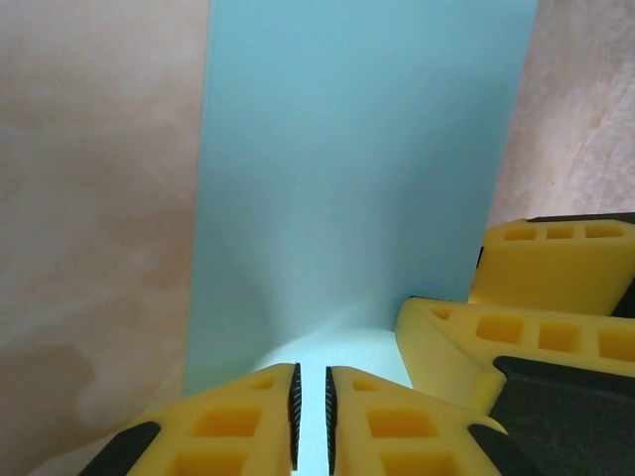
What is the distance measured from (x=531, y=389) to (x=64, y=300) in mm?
87

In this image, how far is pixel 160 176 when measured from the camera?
0.232ft

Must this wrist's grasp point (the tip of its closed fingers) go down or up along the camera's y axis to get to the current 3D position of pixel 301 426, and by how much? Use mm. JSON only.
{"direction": "down", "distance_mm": 21}

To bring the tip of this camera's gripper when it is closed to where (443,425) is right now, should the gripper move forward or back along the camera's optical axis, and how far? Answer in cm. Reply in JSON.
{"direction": "back", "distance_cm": 3.0}

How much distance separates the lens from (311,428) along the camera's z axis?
0.119 meters

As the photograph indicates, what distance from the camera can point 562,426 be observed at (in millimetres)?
73

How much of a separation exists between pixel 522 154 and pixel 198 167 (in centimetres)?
15.1

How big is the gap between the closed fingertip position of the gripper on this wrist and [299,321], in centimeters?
1.7

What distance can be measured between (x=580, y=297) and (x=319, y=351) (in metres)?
0.085

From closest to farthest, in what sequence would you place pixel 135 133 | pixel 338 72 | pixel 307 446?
pixel 135 133 → pixel 338 72 → pixel 307 446

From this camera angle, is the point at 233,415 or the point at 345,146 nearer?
the point at 233,415

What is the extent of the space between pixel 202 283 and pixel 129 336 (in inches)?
0.68

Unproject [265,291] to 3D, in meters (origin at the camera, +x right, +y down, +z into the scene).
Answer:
(-0.011, 0.012, 0.094)

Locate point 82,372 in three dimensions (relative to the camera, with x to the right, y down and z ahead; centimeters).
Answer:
(-4.2, 2.4, 7.1)

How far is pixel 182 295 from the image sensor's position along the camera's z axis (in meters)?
0.080

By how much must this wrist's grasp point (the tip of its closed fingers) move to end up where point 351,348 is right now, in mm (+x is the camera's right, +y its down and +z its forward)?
(12, -2, 25)

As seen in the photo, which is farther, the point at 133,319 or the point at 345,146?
the point at 345,146

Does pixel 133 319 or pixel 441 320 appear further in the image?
pixel 441 320

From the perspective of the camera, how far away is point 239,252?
86 millimetres

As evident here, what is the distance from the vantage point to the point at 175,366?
0.084 meters

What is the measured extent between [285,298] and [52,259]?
52 mm

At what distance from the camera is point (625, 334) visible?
0.264 ft

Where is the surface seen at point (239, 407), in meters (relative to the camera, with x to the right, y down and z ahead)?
(-0.013, 0.030, 0.071)

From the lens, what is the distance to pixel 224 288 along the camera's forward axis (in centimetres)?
8.6

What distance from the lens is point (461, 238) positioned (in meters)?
0.128

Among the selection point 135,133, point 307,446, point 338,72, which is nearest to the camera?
point 135,133
